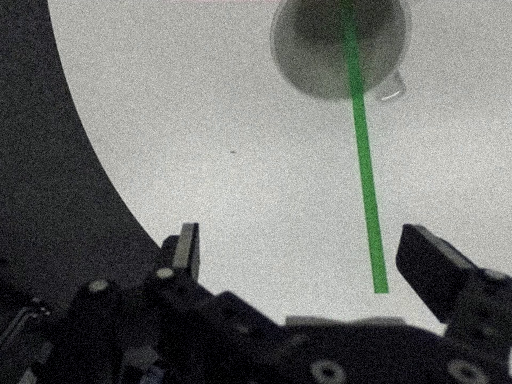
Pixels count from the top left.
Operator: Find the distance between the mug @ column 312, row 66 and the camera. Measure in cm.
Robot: 28.7 centimetres.
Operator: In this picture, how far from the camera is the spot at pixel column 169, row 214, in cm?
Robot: 58.1 centimetres.
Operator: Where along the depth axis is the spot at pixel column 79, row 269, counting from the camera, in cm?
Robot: 247.9 centimetres.
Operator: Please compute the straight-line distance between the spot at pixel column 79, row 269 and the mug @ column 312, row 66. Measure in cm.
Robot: 262.3 centimetres.
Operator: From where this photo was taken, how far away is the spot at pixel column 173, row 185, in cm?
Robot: 53.3 centimetres.
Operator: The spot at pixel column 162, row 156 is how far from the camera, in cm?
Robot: 49.7 centimetres.
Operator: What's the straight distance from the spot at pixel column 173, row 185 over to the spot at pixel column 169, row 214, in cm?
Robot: 6.9 centimetres.
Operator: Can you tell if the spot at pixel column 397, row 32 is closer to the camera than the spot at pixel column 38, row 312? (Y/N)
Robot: Y.
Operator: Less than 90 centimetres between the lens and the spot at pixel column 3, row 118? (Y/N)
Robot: N.
